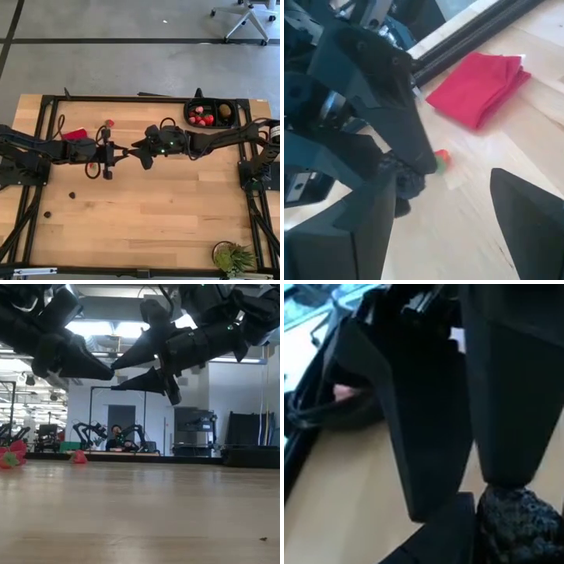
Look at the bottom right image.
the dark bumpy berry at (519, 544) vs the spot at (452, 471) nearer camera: The dark bumpy berry at (519, 544)
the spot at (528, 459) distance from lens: 3.9 inches
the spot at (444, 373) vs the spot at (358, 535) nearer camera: The spot at (444, 373)
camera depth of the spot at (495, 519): 3.7 inches
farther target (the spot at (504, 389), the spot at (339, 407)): The spot at (339, 407)
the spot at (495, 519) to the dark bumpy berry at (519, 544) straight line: 0.3 inches
